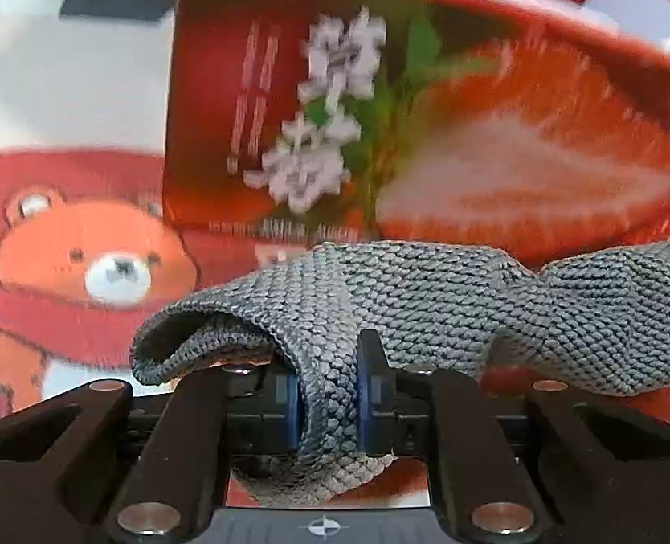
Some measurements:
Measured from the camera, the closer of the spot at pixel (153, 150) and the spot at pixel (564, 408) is the spot at pixel (564, 408).
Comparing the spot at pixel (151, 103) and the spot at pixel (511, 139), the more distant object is the spot at pixel (151, 103).
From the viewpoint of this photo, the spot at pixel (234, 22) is 18.8cm away.
